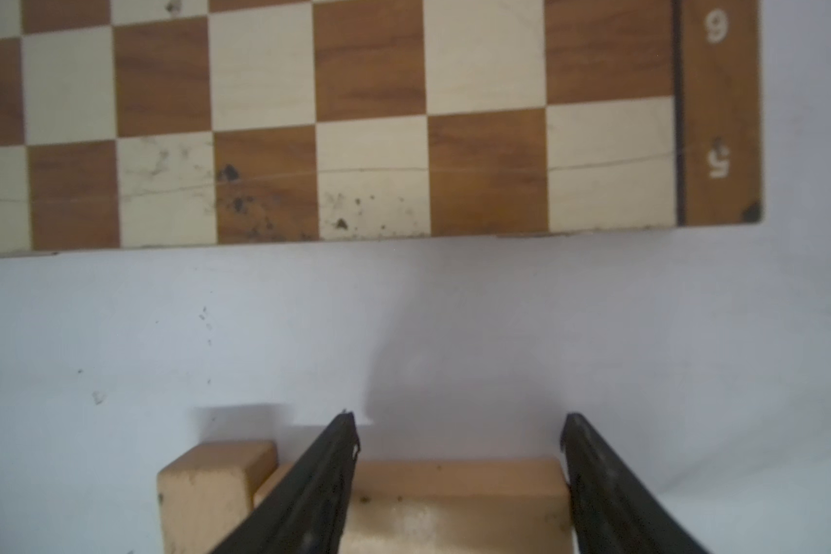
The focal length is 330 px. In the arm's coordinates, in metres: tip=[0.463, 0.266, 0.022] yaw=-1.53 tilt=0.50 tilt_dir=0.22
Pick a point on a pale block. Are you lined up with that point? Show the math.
Pale block: pixel (455, 496)
Going straight down, the gripper lands at: (460, 422)
Offset right in the picture: about 0.000 m
Offset up in the picture: about -0.013 m
Picture right, in the arm's axes = (cos(yaw), sin(yaw)) = (cos(-1.53), sin(-1.53)) = (0.041, -0.999)
Picture up, in the arm's axes = (-sin(yaw), cos(yaw)) = (0.999, 0.041)
Move = offset right * picture right + offset up * picture up = 0.000 * (0.041, -0.999) + (-0.013) * (0.999, 0.041) = (-0.013, -0.001) m
Goal = tip + move = (0.463, 0.266) + (-0.013, -0.001) = (0.450, 0.265) m
Length of the move = sqrt((-0.013)^2 + (-0.001)^2) = 0.013 m
Lined up (within 0.02 m)? 0.013 < 0.02, so yes
